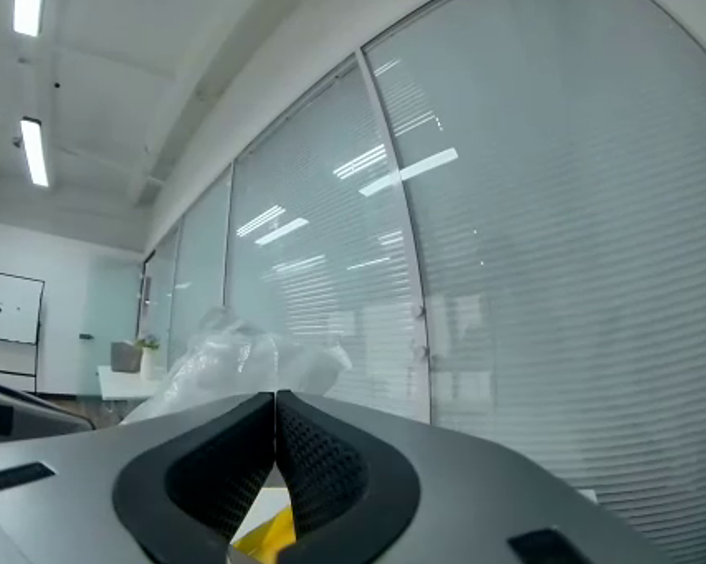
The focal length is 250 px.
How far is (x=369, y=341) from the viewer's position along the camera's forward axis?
2.460 feet

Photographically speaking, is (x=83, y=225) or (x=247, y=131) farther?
(x=83, y=225)

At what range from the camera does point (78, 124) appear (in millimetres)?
1378

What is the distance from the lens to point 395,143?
795 millimetres

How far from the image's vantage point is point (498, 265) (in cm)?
58.8

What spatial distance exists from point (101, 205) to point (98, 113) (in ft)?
5.864

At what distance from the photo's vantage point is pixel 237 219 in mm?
1352

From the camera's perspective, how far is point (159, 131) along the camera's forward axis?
191.1 cm

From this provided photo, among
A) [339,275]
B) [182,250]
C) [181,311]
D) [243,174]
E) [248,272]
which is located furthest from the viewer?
[182,250]

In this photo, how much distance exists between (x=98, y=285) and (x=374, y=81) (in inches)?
165.27

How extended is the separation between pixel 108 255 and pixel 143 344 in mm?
2710

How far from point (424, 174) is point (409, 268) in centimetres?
28.9

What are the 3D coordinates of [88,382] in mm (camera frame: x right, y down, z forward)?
(-3580, 1561, 2137)

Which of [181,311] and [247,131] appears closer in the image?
[247,131]

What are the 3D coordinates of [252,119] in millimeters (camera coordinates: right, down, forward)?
(-639, -1120, 1405)

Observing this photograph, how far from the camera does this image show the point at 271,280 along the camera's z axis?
1.063 m

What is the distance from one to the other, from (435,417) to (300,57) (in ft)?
6.173

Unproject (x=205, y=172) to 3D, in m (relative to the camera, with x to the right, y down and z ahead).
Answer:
(-1.234, -0.957, 1.774)

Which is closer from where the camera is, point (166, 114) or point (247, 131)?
point (247, 131)

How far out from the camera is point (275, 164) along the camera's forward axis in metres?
1.198

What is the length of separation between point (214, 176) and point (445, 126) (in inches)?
66.85

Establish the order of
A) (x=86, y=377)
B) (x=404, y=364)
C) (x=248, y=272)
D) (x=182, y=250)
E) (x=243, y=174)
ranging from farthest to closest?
(x=86, y=377) > (x=182, y=250) > (x=243, y=174) > (x=248, y=272) > (x=404, y=364)

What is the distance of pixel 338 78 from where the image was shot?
3.315 feet
